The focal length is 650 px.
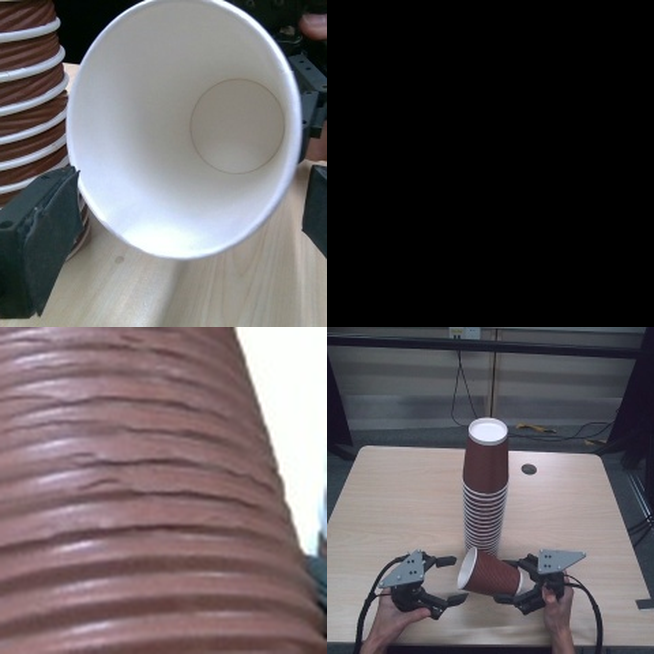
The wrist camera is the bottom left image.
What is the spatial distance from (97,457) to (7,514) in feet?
0.033

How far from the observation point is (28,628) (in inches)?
2.03

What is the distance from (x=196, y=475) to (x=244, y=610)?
0.045 feet

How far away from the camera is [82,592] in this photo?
5.4cm

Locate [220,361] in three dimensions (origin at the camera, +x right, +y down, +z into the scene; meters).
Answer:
(0.006, -0.015, 0.081)

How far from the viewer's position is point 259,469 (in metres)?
0.077

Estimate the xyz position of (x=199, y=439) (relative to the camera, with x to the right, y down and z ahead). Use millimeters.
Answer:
(3, -5, 70)

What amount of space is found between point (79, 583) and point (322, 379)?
0.404 m

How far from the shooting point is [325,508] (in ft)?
0.600

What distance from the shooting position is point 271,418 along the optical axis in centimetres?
39.5

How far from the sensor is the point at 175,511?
2.45 inches

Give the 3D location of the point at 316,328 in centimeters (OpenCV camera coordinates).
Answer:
(10.3, -11.4, 52.6)

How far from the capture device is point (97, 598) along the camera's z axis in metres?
0.054

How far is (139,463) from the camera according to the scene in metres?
0.063

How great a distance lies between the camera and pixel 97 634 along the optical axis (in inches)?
2.08
